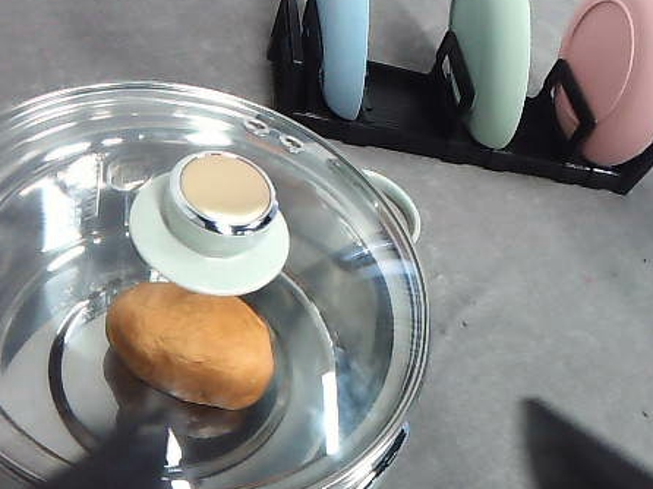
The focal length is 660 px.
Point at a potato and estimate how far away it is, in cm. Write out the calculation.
Pixel: (201, 347)
Edges: (106, 327), (272, 362)
Apparent span = √((272 - 106)² + (362 - 327)²) = 170 px
Real span ≈ 8.9 cm
Depth = focal length · real span / apparent span = 660 · 8.9 / 170 = 34.6 cm
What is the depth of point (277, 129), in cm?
38.2
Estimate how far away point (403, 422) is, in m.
0.32
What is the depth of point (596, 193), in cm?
73.9
